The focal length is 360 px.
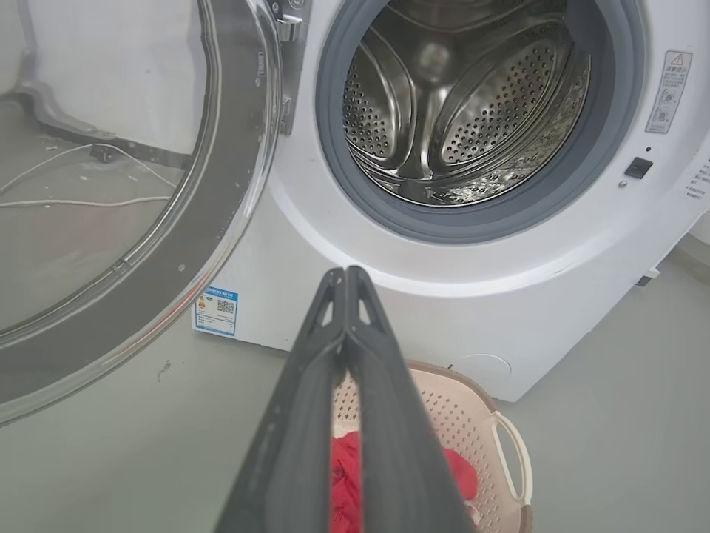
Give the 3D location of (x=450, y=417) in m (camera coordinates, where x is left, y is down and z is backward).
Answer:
(-0.147, 0.234, -0.568)

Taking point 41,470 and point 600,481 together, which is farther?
point 600,481

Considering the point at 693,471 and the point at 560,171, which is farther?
the point at 693,471

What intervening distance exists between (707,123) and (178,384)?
76.9cm

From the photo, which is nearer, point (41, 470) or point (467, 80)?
point (41, 470)

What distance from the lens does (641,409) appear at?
0.79 metres

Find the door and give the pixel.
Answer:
(67,223)

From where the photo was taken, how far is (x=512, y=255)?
19.65 inches

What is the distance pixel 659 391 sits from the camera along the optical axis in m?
0.85

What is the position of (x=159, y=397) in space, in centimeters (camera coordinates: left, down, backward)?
(30.4, 20.4, -56.0)

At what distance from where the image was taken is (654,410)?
31.56 inches

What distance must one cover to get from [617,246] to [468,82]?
17.44 inches

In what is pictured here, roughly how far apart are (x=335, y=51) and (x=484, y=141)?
1.693ft

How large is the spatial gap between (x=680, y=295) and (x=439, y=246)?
128.3 centimetres

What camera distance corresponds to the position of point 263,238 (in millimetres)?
494

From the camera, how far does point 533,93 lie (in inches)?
28.09

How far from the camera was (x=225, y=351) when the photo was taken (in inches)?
25.53

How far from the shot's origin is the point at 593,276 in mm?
487
